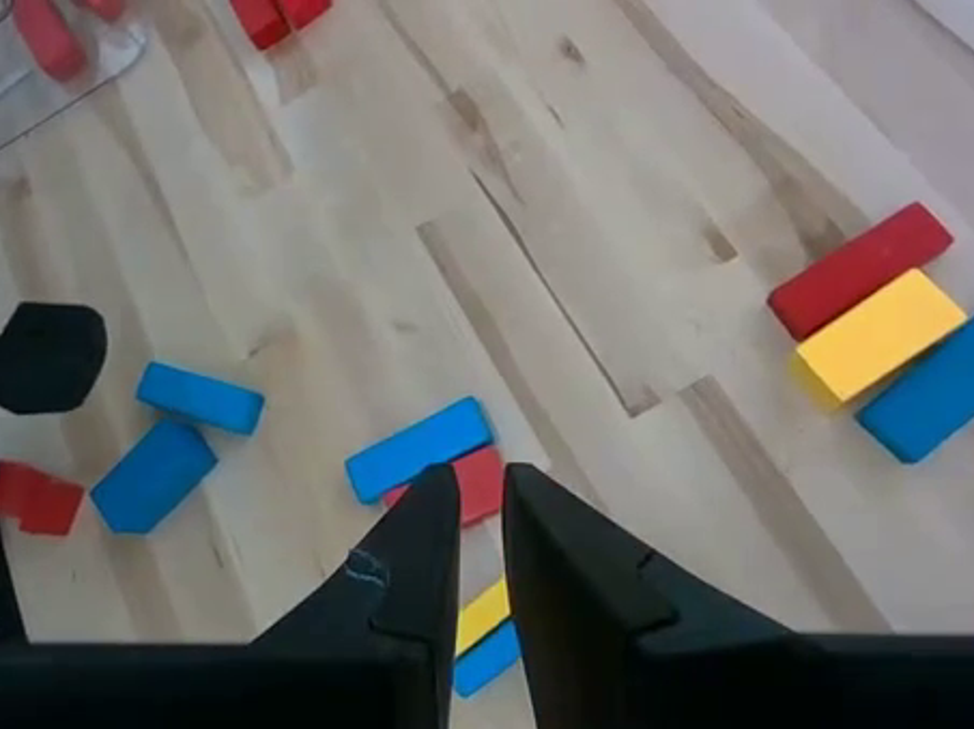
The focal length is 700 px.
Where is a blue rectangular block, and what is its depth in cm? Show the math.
Location: (164, 467)
Edge pixels: (107, 524), (198, 433)
Span in the image = sqrt((198 - 107)^2 + (524 - 433)^2) = 129 px
Physical span: about 6.9 cm
Distance from the camera = focal length * physical span / span in the image = 700 * 6.9 / 129 = 37.4 cm
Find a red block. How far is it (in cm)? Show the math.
Location: (910, 237)
Edge pixels: (781, 318), (937, 222)
Span in the image = sqrt((937 - 781)^2 + (318 - 222)^2) = 183 px
Physical span: about 7.8 cm
Distance from the camera = focal length * physical span / span in the image = 700 * 7.8 / 183 = 29.8 cm
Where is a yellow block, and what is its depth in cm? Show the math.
Location: (899, 321)
Edge pixels: (815, 379), (943, 292)
Span in the image = sqrt((943 - 815)^2 + (379 - 292)^2) = 155 px
Physical span: about 6.3 cm
Distance from the camera = focal length * physical span / span in the image = 700 * 6.3 / 155 = 28.5 cm
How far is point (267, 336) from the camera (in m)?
0.411
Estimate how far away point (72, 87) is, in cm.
50.9
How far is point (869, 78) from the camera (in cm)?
34.5
